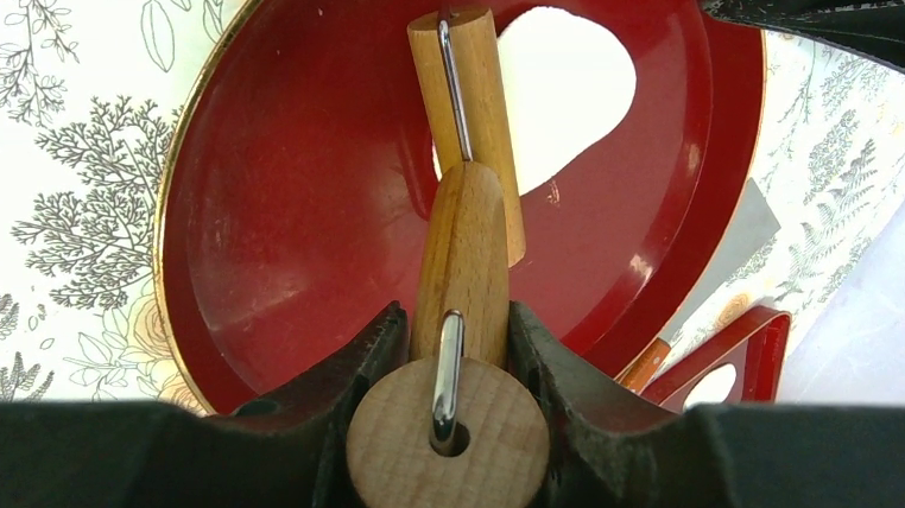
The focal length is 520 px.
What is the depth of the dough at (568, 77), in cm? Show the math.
Real size ≈ 6.7 cm
Edge pixels: (559, 9), (580, 153)
Apparent size = sqrt((580 - 559)^2 + (153 - 9)^2) = 146 px
Distance from the camera = focal length * real size / apparent size = 520 * 6.7 / 146 = 23.9 cm
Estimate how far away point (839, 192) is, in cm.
41.8
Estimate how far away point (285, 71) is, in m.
0.17
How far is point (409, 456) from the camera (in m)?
0.08
